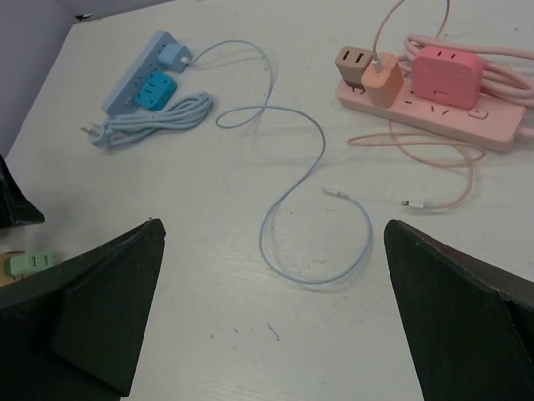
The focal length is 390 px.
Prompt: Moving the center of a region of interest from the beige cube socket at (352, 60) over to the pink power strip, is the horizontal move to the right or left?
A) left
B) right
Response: B

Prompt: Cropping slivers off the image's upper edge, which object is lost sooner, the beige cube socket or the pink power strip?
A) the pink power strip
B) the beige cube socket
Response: B

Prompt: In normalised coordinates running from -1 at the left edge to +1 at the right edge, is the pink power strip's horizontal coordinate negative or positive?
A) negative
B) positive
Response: B

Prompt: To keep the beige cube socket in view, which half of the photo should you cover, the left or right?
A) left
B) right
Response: A

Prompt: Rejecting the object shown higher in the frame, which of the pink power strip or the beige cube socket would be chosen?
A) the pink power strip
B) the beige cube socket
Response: A

